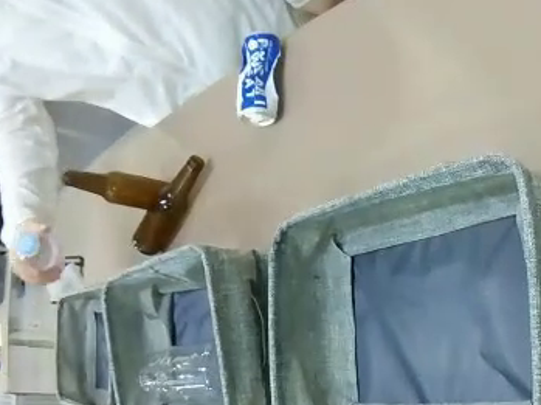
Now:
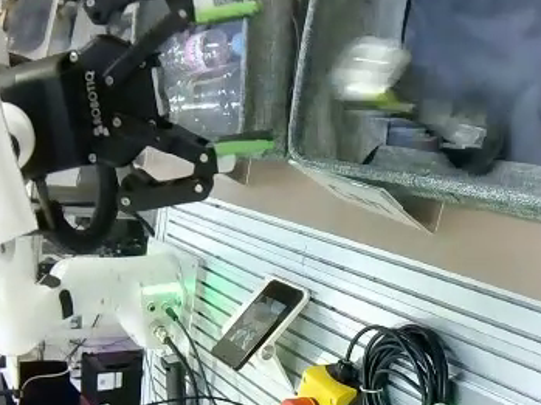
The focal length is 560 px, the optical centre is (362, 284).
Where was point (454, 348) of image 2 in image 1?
out of view
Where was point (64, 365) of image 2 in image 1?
out of view
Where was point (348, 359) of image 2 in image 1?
out of view
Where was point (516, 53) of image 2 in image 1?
[454, 306]
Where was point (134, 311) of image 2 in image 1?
out of view
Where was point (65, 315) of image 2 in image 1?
out of view
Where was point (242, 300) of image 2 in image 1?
out of view
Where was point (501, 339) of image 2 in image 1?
out of view
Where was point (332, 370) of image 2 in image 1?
out of view
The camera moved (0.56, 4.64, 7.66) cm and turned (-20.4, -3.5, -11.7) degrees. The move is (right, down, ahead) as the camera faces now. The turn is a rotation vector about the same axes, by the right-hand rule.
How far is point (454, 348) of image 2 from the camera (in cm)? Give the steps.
Same point in image 1: out of view, so can't triangulate
Estimated depth: about 63.8 cm
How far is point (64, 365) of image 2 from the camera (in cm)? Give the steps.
Same point in image 1: out of view, so can't triangulate
Estimated depth: about 260.3 cm
